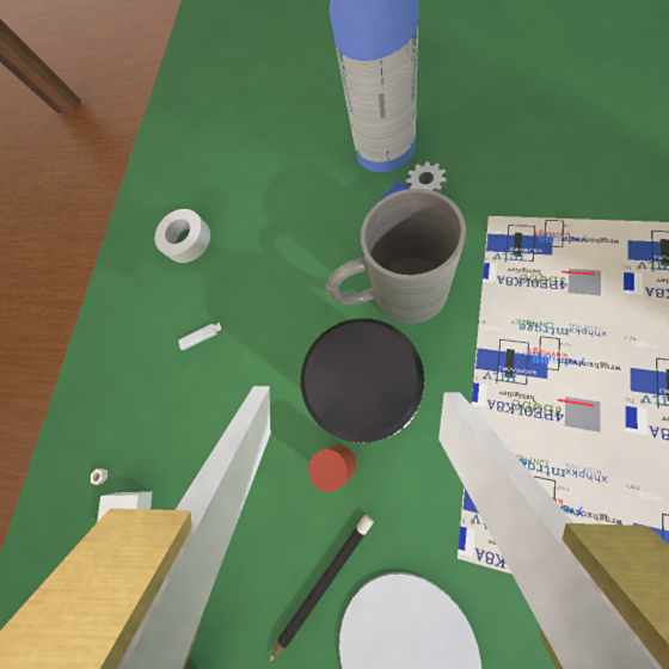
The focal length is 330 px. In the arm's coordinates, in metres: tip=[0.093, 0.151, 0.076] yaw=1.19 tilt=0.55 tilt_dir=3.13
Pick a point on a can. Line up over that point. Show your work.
Can: pixel (362, 380)
Going straight down, the gripper lands at: (365, 415)
Gap right in the picture: about -0.002 m
Gap up in the picture: about 0.019 m
Picture right, in the arm's axes = (cos(yaw), sin(yaw)) = (cos(1.19), sin(1.19)) = (0.372, 0.928)
Picture up, in the arm's axes = (-sin(yaw), cos(yaw)) = (-0.928, 0.372)
Move = gap right * picture right + gap up * picture up = -0.002 * (0.372, 0.928) + 0.019 * (-0.928, 0.372) = (-0.018, 0.005) m
Goal = tip + move = (0.093, 0.151) + (-0.018, 0.005) = (0.075, 0.156) m
Distance to move = sqrt((-0.018)^2 + 0.005^2) = 0.019 m
Lined up to begin with (within 0.02 m)? 0.019 < 0.02, so yes
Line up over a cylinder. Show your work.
Cylinder: pixel (331, 467)
Going straight down, the gripper lands at: (365, 415)
Gap right in the picture: about -0.032 m
Gap up in the picture: about -0.036 m
Picture right, in the arm's axes = (cos(yaw), sin(yaw)) = (cos(1.19), sin(1.19)) = (0.372, 0.928)
Picture up, in the arm's axes = (-sin(yaw), cos(yaw)) = (-0.928, 0.372)
Move = gap right * picture right + gap up * picture up = -0.032 * (0.372, 0.928) + (-0.036) * (-0.928, 0.372) = (0.022, -0.043) m
Goal = tip + move = (0.093, 0.151) + (0.022, -0.043) = (0.115, 0.108) m
Distance to move = sqrt(0.022^2 + (-0.043)^2) = 0.048 m
Lined up to begin with (within 0.02 m)? 0.048 >= 0.02, so no
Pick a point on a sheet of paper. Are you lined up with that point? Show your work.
Sheet of paper: pixel (576, 368)
Going straight down, the gripper lands at: (365, 415)
Gap right in the picture: about 0.158 m
Gap up in the picture: about 0.045 m
Picture right, in the arm's axes = (cos(yaw), sin(yaw)) = (cos(1.19), sin(1.19)) = (0.372, 0.928)
Picture up, in the arm's axes = (-sin(yaw), cos(yaw)) = (-0.928, 0.372)
Move = gap right * picture right + gap up * picture up = 0.158 * (0.372, 0.928) + 0.045 * (-0.928, 0.372) = (0.017, 0.163) m
Goal = tip + move = (0.093, 0.151) + (0.017, 0.163) = (0.110, 0.314) m
Distance to move = sqrt(0.017^2 + 0.163^2) = 0.164 m
Lined up (within 0.02 m)? 0.164 >= 0.02, so no
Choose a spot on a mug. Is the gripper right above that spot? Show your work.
Mug: pixel (406, 247)
Going straight down, the gripper lands at: (365, 415)
Gap right in the picture: about 0.026 m
Gap up in the picture: about 0.153 m
Picture right, in the arm's axes = (cos(yaw), sin(yaw)) = (cos(1.19), sin(1.19)) = (0.372, 0.928)
Picture up, in the arm's axes = (-sin(yaw), cos(yaw)) = (-0.928, 0.372)
Move = gap right * picture right + gap up * picture up = 0.026 * (0.372, 0.928) + 0.153 * (-0.928, 0.372) = (-0.132, 0.081) m
Goal = tip + move = (0.093, 0.151) + (-0.132, 0.081) = (-0.039, 0.232) m
Distance to move = sqrt((-0.132)^2 + 0.081^2) = 0.155 m
Lined up (within 0.02 m)? 0.155 >= 0.02, so no
